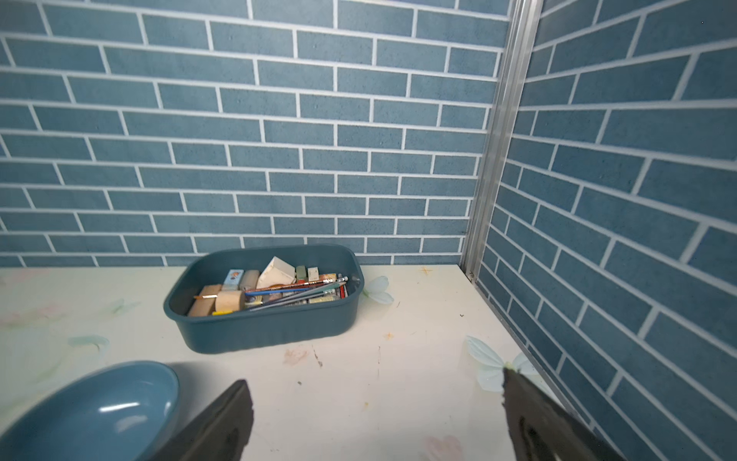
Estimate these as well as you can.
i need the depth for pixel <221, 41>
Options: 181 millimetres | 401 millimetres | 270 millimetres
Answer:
401 millimetres
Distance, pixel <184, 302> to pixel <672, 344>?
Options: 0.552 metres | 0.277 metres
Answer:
0.552 metres
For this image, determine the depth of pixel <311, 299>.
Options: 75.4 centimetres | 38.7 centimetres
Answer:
38.7 centimetres
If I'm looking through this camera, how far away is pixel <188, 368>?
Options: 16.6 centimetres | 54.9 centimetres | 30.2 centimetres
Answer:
30.2 centimetres
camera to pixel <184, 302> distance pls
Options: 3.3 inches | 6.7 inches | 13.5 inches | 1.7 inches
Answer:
13.5 inches
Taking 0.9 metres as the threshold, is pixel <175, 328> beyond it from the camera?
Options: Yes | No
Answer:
No
